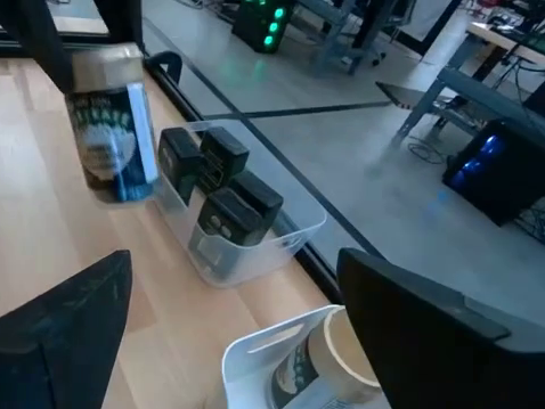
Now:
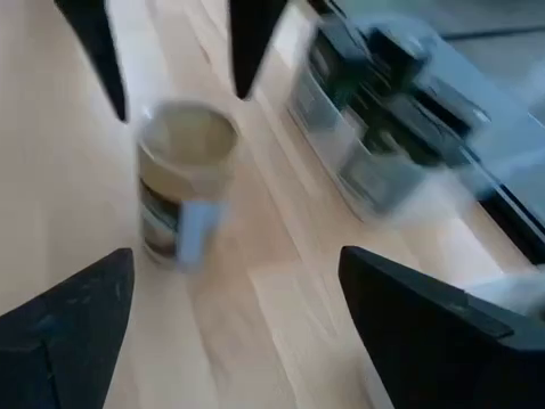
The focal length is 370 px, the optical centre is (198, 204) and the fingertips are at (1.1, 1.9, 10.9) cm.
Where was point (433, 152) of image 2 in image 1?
[247, 231]
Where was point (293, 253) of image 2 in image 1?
[152, 316]
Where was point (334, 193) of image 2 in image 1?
[186, 263]
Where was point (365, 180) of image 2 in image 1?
[208, 253]
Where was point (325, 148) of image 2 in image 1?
[178, 227]
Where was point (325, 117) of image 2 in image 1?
[175, 203]
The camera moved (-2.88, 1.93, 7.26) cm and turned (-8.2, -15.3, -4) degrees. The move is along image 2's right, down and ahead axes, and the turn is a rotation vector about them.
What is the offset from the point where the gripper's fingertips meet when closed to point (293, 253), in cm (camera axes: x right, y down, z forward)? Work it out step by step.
Match in image 1: (152, 316)
Lens distortion: small
With the camera's turn undone = (152, 316) rotated by (8.2, 15.3, 4) degrees = (246, 260)
Shift in x = 246 − 293 = -47 px
Pixels from centre = 246 − 198 = 48 px
Depth = (focal length × move right − pixels from centre × move ahead) / shift = (370 × (-2.88) − 48 × 7.26) / (-47) = (-1065.6 − 348.48) / (-47) = -1414.08 / (-47) = 30.1 cm
Right of the camera = (x − centre x) × depth / focal length = (293 − 198) × 30.1 / 370 = 7.7 cm
Down from the camera = (y − centre y) × depth / focal length = (253 − 204) × 30.1 / 370 = 4.0 cm
Offset = (right, down, depth) − fingertips = (7.7, 4.0, 30.1) − (1.1, 1.9, 10.9) = (6.6, 2.1, 19.2) cm
If I closed now, would that point be between the fingertips? no
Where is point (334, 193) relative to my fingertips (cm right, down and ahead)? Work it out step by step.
Match in image 1: (186, 263)
Lens distortion: small
With the camera's turn undone = (186, 263) rotated by (8.2, 15.3, 4) degrees = (284, 213)
Shift in x = 284 − 334 = -50 px
Pixels from centre = 284 − 198 = 86 px
Depth = (focal length × move right − pixels from centre × move ahead) / shift = (370 × (-2.88) − 86 × 7.26) / (-50) = (-1065.6 − 624.36) / (-50) = -1689.96 / (-50) = 33.8 cm
Right of the camera = (x − centre x) × depth / focal length = (334 − 198) × 33.8 / 370 = 12.4 cm
Down from the camera = (y − centre y) × depth / focal length = (193 − 204) × 33.8 / 370 = -1.0 cm
Offset = (right, down, depth) − fingertips = (12.4, -1.0, 33.8) − (1.1, 1.9, 10.9) = (11.3, -2.9, 22.9) cm
If I closed now, would that point be between the fingertips? no
